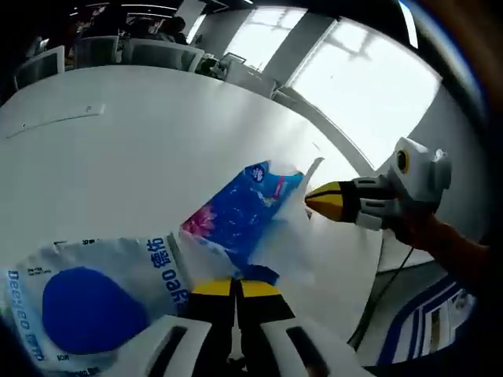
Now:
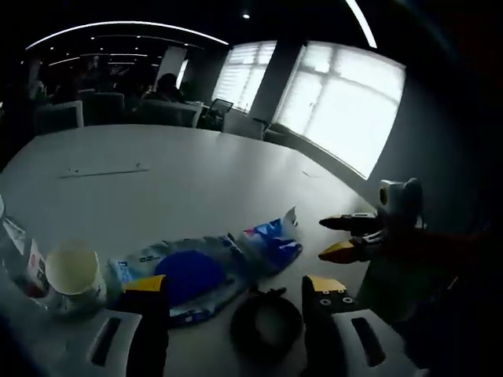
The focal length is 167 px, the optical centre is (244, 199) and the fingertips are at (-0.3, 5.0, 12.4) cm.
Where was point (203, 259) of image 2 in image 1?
[107, 287]
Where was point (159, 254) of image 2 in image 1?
[51, 266]
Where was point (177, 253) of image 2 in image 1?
[66, 269]
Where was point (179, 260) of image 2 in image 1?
[64, 284]
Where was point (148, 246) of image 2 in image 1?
[36, 250]
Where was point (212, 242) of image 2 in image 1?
[132, 251]
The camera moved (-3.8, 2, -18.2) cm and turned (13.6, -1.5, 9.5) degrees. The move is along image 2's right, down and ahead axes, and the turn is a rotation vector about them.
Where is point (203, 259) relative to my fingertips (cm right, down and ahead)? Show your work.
In image 1: (107, 287)
Lens distortion: too large to triangulate
Estimated depth ~ 25.3 cm
Right of the camera ~ -6.5 cm
Down from the camera ~ 9.8 cm
From the fingertips = (right, down, depth) - fingertips = (-6.5, 9.8, 25.3) - (-0.3, 5.0, 12.4) = (-6.2, 4.8, 12.9) cm
If I closed now, would that point be between the fingertips? no
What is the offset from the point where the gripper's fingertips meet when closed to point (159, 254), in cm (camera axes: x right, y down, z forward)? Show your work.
In image 1: (51, 266)
Lens distortion: too large to triangulate
Estimated depth ~ 22.9 cm
Right of the camera ~ -13.3 cm
Down from the camera ~ 8.7 cm
From the fingertips = (right, down, depth) - fingertips = (-13.3, 8.7, 22.9) - (-0.3, 5.0, 12.4) = (-13.0, 3.7, 10.5) cm
If I closed now, would that point be between the fingertips? no
